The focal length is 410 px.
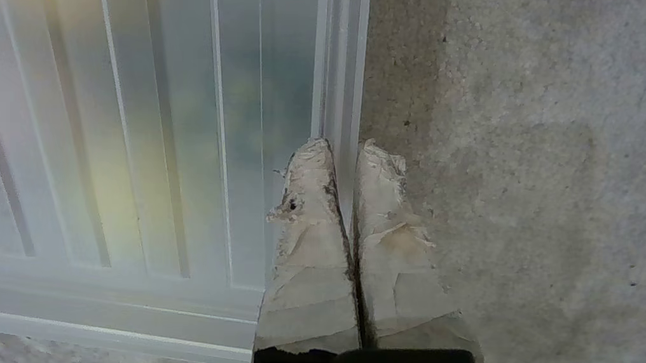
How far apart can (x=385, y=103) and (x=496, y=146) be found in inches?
2.33

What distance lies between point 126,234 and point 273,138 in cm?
12.0

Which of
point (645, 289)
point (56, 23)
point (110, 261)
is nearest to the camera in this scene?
point (56, 23)

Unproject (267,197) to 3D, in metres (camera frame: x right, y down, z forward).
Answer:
(-0.031, 0.009, 0.227)

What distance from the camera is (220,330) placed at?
0.26 m

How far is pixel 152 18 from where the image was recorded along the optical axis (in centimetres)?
19.2

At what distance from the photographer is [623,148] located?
20.1 centimetres

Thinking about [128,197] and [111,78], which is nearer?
[111,78]

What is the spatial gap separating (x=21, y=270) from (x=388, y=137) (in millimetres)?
270

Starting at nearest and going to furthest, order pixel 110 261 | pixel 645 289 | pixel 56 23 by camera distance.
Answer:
pixel 56 23, pixel 645 289, pixel 110 261

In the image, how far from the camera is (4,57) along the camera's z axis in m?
0.21

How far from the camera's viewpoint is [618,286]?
9.08 inches

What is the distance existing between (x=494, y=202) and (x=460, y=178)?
2.3cm

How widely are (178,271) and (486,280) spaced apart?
188 millimetres

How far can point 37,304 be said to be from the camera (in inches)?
11.00

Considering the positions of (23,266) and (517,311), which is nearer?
(517,311)

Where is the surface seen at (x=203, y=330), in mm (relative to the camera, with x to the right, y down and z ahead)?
(-76, 95, 258)

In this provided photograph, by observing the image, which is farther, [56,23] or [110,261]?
[110,261]

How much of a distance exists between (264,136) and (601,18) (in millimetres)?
161

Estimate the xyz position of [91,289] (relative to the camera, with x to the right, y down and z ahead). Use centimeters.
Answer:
(-16.3, 7.6, 28.1)

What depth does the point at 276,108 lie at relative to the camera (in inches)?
8.10

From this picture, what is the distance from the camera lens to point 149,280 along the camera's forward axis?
0.27 m

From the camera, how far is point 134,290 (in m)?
0.28
